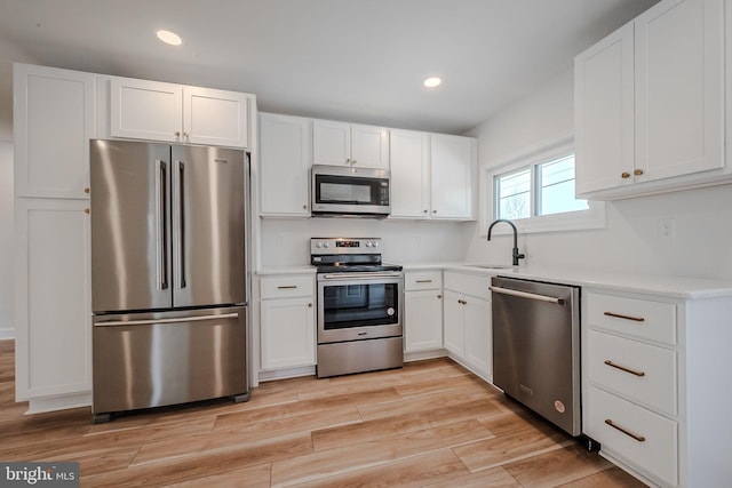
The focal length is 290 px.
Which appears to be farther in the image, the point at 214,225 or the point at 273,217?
the point at 273,217

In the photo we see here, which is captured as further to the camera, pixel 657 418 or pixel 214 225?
pixel 214 225

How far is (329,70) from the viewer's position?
2.29 meters

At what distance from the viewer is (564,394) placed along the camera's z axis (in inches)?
64.0

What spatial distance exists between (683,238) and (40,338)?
4056mm

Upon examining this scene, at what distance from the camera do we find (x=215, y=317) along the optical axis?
81.7 inches

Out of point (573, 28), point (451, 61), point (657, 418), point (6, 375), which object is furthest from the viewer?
point (6, 375)

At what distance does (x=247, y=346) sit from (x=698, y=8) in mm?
3147

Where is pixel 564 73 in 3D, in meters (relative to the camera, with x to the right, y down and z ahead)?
(1.56, -1.34, 2.30)

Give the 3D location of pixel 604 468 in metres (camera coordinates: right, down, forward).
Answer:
(1.19, 1.12, 1.46)

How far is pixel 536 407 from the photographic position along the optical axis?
1803 mm

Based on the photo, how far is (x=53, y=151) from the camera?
2.00 m

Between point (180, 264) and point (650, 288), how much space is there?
2605mm

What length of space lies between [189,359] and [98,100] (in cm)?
194

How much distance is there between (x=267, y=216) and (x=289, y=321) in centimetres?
101

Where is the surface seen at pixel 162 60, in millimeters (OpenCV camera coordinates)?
(-1478, -1341, 2123)

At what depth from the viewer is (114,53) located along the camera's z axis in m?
2.04

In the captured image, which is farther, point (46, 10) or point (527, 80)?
point (527, 80)

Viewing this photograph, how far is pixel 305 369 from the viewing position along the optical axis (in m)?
2.61

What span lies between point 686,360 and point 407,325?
186cm

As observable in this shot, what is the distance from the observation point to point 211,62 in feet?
7.12

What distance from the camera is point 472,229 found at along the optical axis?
3.44 metres

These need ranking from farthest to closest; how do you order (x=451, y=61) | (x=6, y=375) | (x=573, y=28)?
(x=6, y=375) → (x=451, y=61) → (x=573, y=28)
